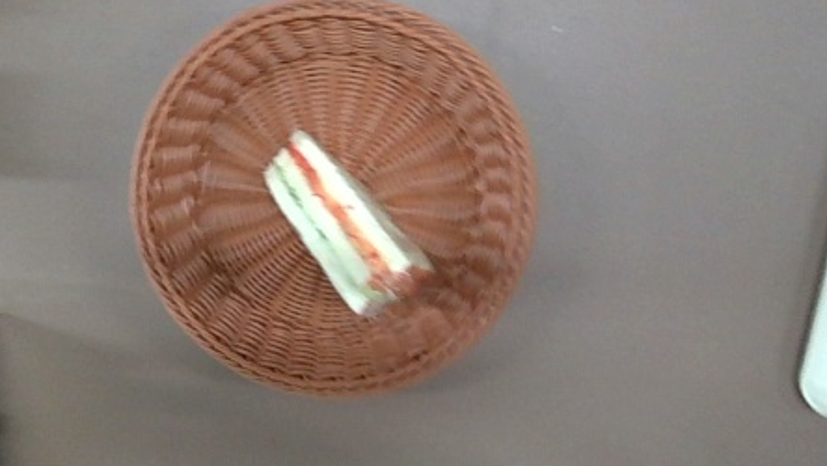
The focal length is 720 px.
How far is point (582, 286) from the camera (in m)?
0.59
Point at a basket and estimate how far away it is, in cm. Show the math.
Location: (205, 267)
Edge pixels: (203, 43), (464, 348)
Size in pixels = √((464 − 203)² + (348 − 43)²) = 401 px
True size ≈ 28.9 cm
Distance = focal length × true size ÷ size in pixels = 720 × 28.9 ÷ 401 = 51.9 cm
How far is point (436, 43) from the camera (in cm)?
49.6
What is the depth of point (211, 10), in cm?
54.9
